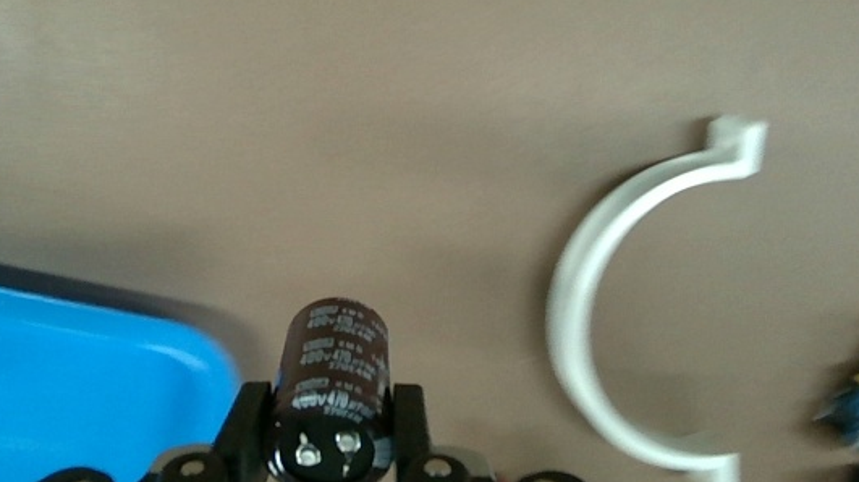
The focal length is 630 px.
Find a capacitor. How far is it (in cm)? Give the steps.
Location: (329, 440)
Opposite edges: (275, 397), (389, 397)
Size in pixels = 389 - 275 = 114 px
Physical size ≈ 2.6 cm
Distance from the camera = focal length * physical size / size in pixels = 630 * 2.6 / 114 = 14.4 cm
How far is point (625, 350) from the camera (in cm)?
32.7
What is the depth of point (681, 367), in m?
0.33
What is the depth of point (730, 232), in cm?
32.1
